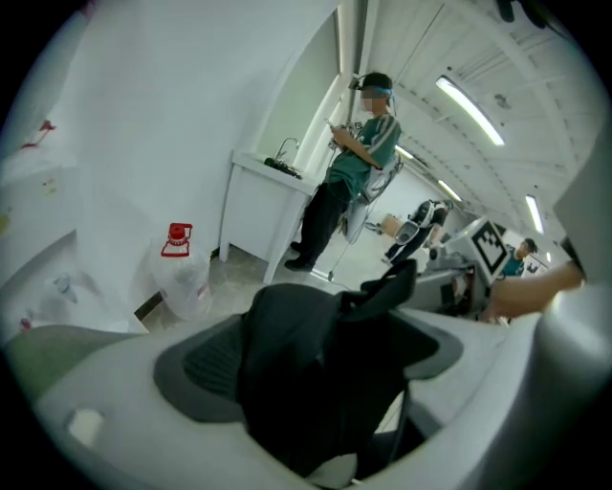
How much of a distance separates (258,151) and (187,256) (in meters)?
1.040

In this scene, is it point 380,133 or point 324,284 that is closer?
point 380,133

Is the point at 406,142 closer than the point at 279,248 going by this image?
No

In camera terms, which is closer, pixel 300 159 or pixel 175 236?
pixel 175 236

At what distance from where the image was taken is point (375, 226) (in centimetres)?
488.3

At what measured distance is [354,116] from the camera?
3.271 metres

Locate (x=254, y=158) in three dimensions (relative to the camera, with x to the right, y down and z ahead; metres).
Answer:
(-0.353, -0.552, 0.813)

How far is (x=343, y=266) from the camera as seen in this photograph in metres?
1.888

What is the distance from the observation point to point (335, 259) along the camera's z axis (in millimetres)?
1937

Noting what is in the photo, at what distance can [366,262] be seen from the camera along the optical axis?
2264mm

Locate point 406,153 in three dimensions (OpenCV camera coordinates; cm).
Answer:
(296.3, -278.6, 350.6)

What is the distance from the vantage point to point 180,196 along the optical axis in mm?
510

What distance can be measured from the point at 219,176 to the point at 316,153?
2.976m

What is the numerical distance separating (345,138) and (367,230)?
3.691 m

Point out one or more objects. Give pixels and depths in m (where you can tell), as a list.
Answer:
- white desk (264,207): 0.848 m
- bag (307,374)

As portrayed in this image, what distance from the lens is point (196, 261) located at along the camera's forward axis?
0.523 m

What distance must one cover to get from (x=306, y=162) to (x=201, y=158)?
2.612 m

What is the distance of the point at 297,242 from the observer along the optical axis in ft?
5.545
